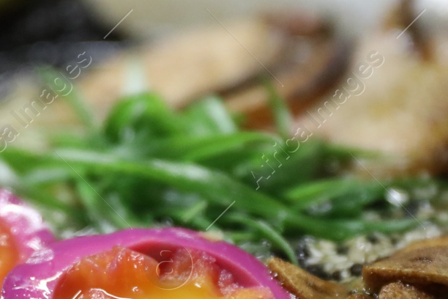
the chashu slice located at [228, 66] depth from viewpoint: 31 cm.
